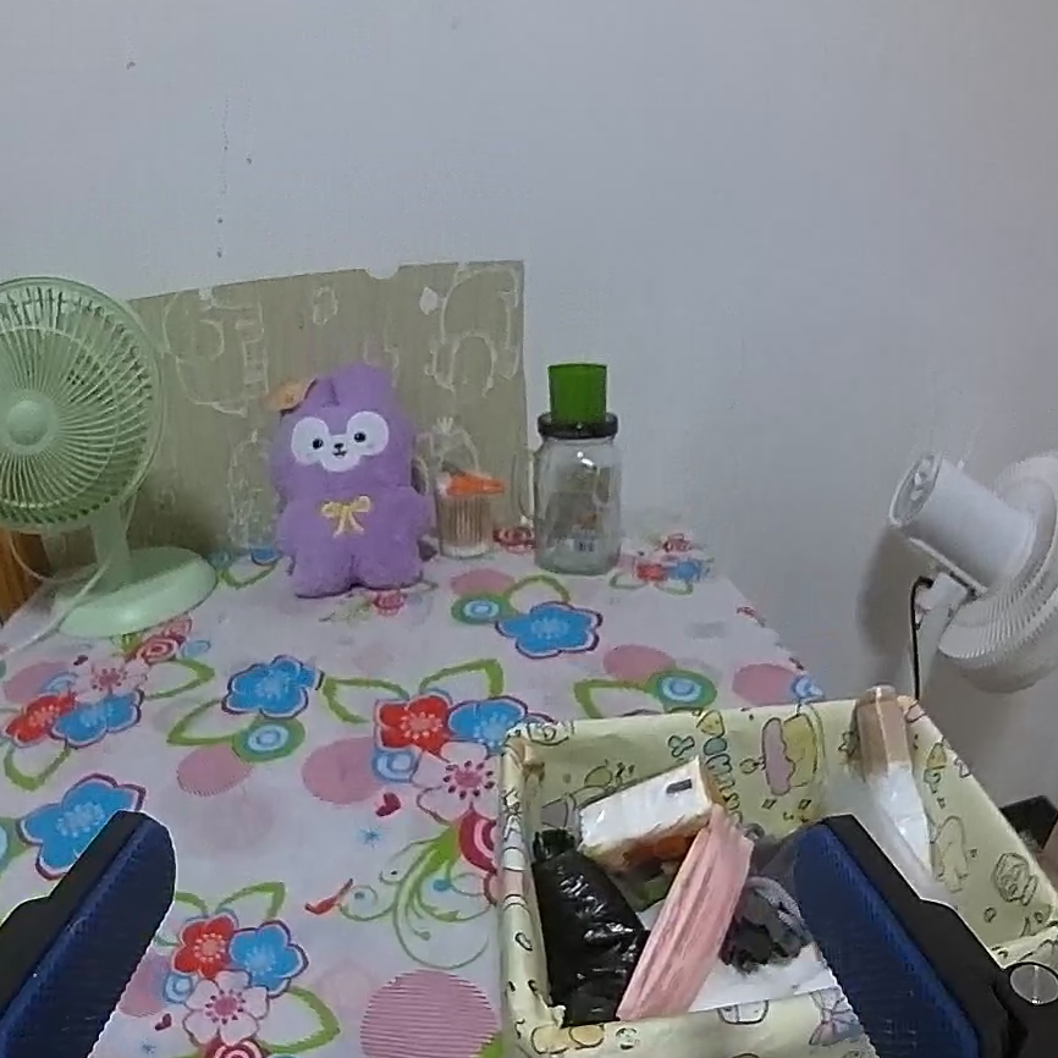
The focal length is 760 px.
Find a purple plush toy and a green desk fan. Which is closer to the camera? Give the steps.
Purple plush toy: pixel (353, 485), depth ≈ 65.8 cm
Green desk fan: pixel (48, 452), depth ≈ 50.8 cm
Compare the depths: 50.8 < 65.8
Closer: green desk fan
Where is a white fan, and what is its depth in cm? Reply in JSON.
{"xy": [1014, 565], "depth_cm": 66.5}
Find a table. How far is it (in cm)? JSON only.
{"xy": [293, 747], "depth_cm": 47.0}
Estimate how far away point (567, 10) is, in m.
0.57
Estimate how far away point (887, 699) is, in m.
0.30
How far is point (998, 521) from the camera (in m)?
0.66
